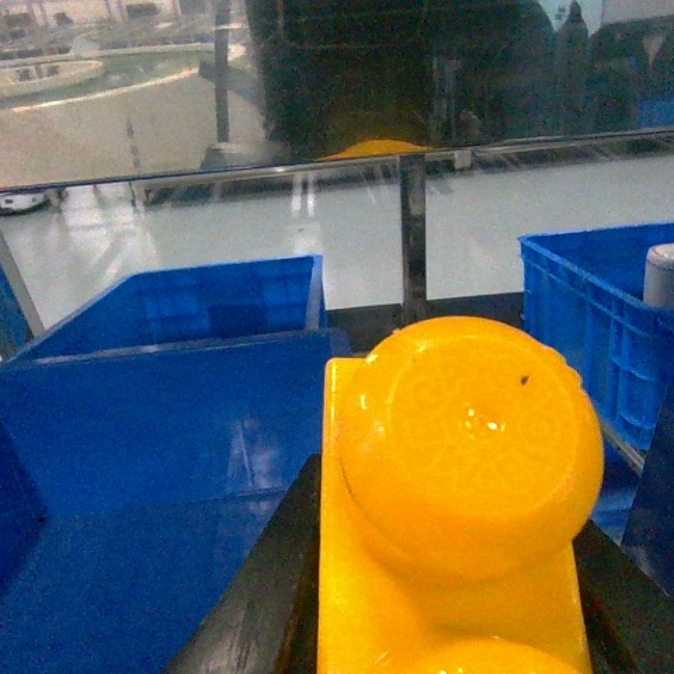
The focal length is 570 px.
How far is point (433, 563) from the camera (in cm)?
6.4
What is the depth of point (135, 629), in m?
0.45
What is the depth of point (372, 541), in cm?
6.7
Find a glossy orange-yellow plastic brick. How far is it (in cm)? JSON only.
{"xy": [465, 457], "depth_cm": 6.1}
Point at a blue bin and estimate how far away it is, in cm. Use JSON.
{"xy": [261, 295], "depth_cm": 97.5}
